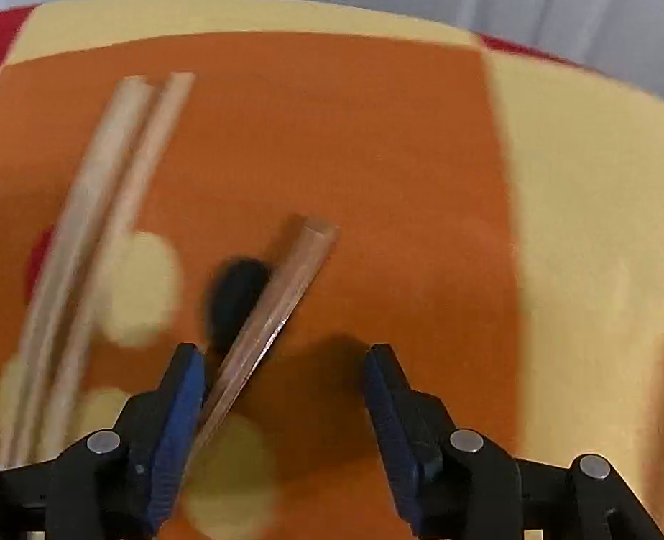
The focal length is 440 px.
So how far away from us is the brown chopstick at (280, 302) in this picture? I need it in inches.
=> Its depth is about 5.4 inches.
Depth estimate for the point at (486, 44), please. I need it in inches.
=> I'd estimate 6.6 inches.
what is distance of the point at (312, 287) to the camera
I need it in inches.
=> Maybe 5.5 inches.
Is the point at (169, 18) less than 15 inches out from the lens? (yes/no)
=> yes
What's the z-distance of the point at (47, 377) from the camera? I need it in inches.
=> Somewhere near 5.2 inches.
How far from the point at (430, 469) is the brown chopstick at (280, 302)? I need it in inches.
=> Close to 3.0 inches.
